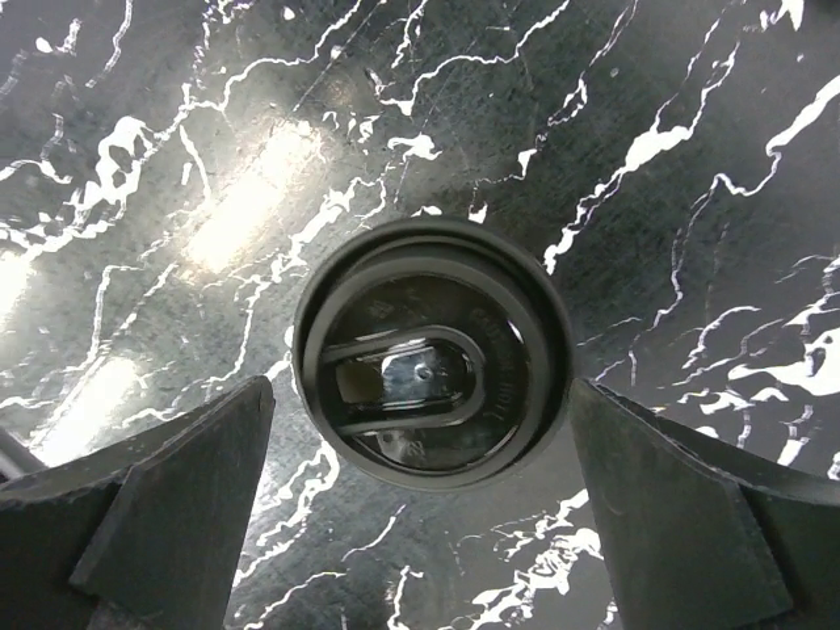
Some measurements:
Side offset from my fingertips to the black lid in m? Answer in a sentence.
The TCP must translate sideways to align with the black lid, by 0.004 meters to the right.
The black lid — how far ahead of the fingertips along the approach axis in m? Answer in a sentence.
In the pointing direction, the distance still to close between the jaws and the black lid is 0.006 meters.
